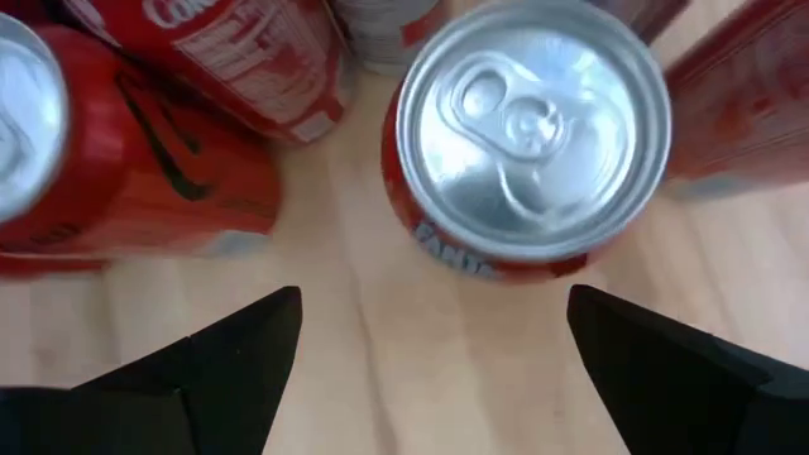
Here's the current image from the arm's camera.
For pointing at the orange Fanta can at column 531, row 133, the required shift in the wrist image is up.
